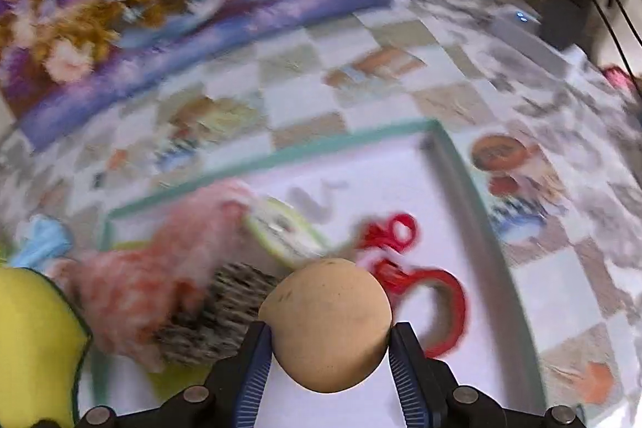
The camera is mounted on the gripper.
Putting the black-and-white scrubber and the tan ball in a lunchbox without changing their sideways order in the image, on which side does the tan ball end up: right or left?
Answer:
right
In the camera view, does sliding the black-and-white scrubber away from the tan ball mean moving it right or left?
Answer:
left
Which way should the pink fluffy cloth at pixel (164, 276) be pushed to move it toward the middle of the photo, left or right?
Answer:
right
